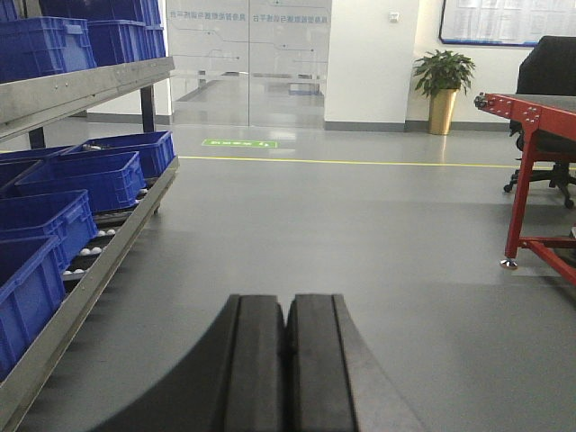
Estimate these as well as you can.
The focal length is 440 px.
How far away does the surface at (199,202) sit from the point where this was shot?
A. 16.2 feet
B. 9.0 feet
B.
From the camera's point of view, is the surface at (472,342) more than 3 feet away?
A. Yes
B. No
A.
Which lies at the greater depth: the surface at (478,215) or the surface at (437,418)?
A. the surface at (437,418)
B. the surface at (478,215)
B.
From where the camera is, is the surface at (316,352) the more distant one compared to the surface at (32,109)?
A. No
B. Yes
A.
